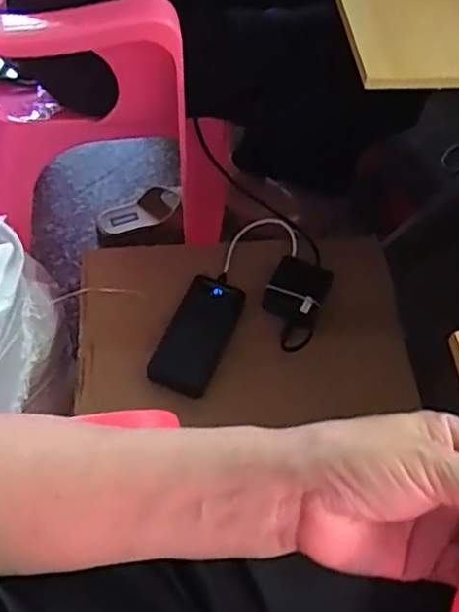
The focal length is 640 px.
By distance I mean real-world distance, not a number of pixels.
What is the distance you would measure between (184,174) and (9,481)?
610 millimetres

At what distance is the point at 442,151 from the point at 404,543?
3.646ft

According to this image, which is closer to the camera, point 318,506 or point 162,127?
point 318,506

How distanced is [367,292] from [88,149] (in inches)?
25.11

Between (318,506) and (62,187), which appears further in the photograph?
(62,187)

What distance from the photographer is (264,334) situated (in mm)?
830

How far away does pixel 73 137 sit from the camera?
0.837 metres

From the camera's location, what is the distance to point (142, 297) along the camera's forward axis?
839 mm

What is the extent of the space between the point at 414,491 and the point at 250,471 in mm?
72

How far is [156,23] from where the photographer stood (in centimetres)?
65.3

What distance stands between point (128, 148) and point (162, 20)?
0.567m

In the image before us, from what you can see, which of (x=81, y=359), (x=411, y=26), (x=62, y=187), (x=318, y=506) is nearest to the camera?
(x=318, y=506)

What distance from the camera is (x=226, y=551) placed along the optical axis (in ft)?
1.022

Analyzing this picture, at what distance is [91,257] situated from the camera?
89.8 centimetres

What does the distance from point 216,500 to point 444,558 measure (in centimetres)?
10.9

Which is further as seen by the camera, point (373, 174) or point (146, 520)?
point (373, 174)

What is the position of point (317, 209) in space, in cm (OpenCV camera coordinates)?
(16.6, -18.2, 120.7)

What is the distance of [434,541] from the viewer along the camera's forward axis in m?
0.311

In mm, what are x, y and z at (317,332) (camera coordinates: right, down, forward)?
(110, 33, 812)

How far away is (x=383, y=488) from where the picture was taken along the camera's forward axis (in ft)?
0.919

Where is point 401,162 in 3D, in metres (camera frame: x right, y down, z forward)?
(0.335, -0.281, 1.246)

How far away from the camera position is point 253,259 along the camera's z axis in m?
0.876

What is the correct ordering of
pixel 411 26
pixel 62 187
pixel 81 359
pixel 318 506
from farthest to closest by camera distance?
pixel 62 187 > pixel 411 26 > pixel 81 359 > pixel 318 506
